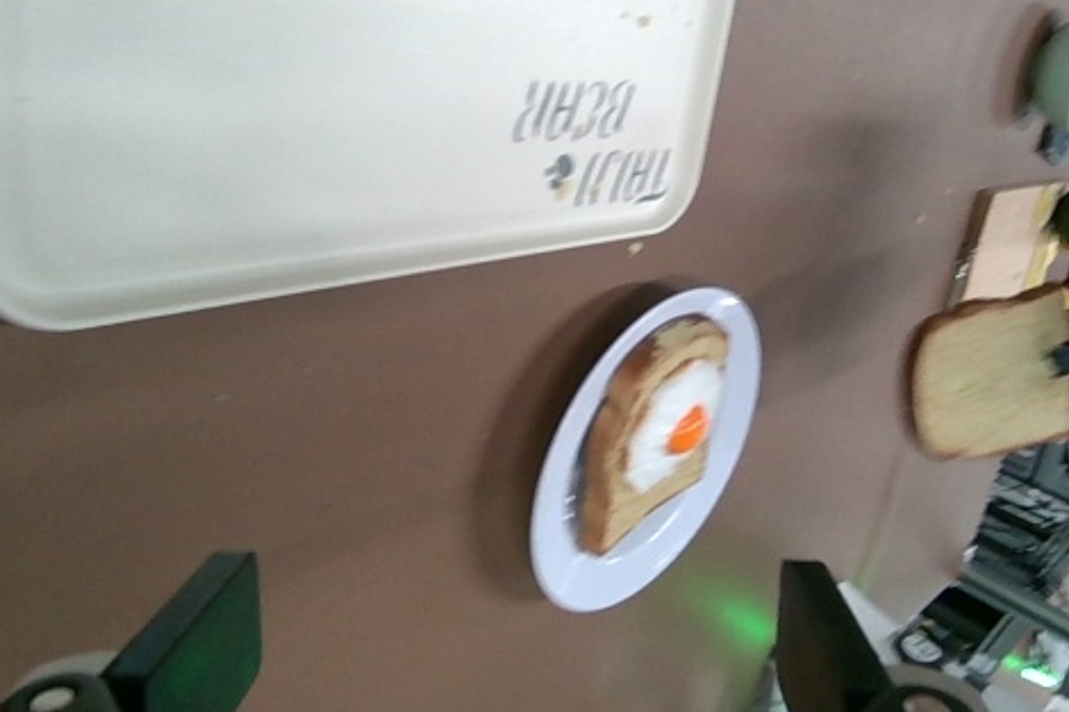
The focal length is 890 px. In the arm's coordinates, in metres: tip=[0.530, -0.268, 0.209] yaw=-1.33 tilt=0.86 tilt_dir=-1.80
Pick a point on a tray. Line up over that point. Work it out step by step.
Tray: at (319, 1)
Spot straight below the gripper: (96, 277)
Error right in the picture ≈ 0.098 m
Error up in the picture ≈ 0.080 m
Picture right, in the arm's axes = (cos(yaw), sin(yaw)) = (cos(-1.33), sin(-1.33)) = (0.238, -0.971)
Picture up, in the arm's axes = (-sin(yaw), cos(yaw)) = (0.971, 0.238)
Move = error right × picture right + error up × picture up = 0.098 × (0.238, -0.971) + 0.080 × (0.971, 0.238) = (0.101, -0.076) m
Goal = tip + move = (0.530, -0.268) + (0.101, -0.076) = (0.631, -0.344) m
Length of the move = √(0.101² + (-0.076)²) = 0.126 m
Lined up already (within 0.02 m)? 0.126 ≥ 0.02, so no
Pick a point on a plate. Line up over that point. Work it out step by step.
Plate: at (581, 581)
Spot straight below the gripper: (96, 277)
Error right in the picture ≈ 0.215 m
Error up in the picture ≈ -0.278 m
Picture right, in the arm's axes = (cos(yaw), sin(yaw)) = (cos(-1.33), sin(-1.33)) = (0.238, -0.971)
Picture up, in the arm's axes = (-sin(yaw), cos(yaw)) = (0.971, 0.238)
Move = error right × picture right + error up × picture up = 0.215 × (0.238, -0.971) + (-0.278) × (0.971, 0.238) = (-0.219, -0.275) m
Goal = tip + move = (0.530, -0.268) + (-0.219, -0.275) = (0.311, -0.543) m
Length of the move = √((-0.219)² + (-0.275)²) = 0.352 m
Lined up already (within 0.02 m)? 0.352 ≥ 0.02, so no
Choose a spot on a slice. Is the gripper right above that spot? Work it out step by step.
Slice: at (647, 449)
Spot straight below the gripper: (96, 277)
Error right in the picture ≈ 0.252 m
Error up in the picture ≈ -0.189 m
Picture right, in the arm's axes = (cos(yaw), sin(yaw)) = (cos(-1.33), sin(-1.33)) = (0.238, -0.971)
Picture up, in the arm's axes = (-sin(yaw), cos(yaw)) = (0.971, 0.238)
Move = error right × picture right + error up × picture up = 0.252 × (0.238, -0.971) + (-0.189) × (0.971, 0.238) = (-0.124, -0.290) m
Goal = tip + move = (0.530, -0.268) + (-0.124, -0.290) = (0.406, -0.558) m
Length of the move = √((-0.124)² + (-0.290)²) = 0.315 m
Lined up (within 0.02 m)? 0.315 ≥ 0.02, so no
